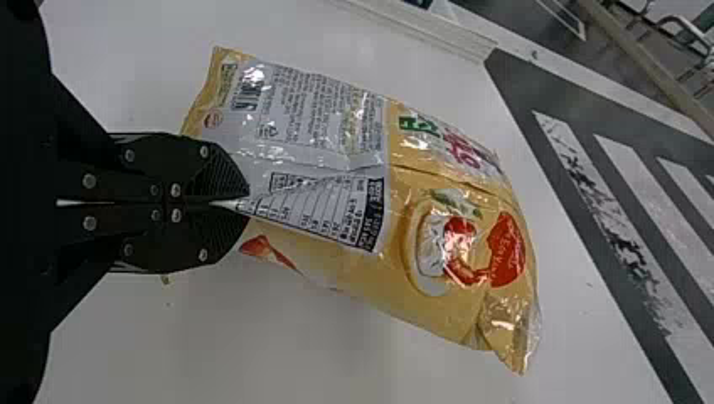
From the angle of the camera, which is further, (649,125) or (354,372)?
(649,125)

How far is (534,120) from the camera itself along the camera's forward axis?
260.4 centimetres

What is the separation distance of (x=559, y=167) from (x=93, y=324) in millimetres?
2592

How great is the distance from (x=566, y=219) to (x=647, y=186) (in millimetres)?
3110

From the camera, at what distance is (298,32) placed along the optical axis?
1.522 ft

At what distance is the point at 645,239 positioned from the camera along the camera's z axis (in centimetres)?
229.5

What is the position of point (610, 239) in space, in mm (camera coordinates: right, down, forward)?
(1425, 227, 2088)

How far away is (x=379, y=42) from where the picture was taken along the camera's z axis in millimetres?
546

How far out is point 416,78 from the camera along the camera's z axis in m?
0.53

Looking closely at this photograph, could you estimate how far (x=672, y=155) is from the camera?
3.67 metres

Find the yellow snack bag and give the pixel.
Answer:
[337, 194]

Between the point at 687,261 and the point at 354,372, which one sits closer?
the point at 354,372

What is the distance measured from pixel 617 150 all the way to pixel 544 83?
0.82 m

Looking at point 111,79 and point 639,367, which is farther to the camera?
point 639,367

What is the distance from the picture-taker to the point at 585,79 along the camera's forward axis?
12.686 feet

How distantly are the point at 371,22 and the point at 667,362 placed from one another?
6.669 ft

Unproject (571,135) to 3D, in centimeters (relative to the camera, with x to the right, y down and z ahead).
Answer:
(158.9, -49.5, 276.5)

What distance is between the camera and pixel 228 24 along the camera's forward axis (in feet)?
1.34
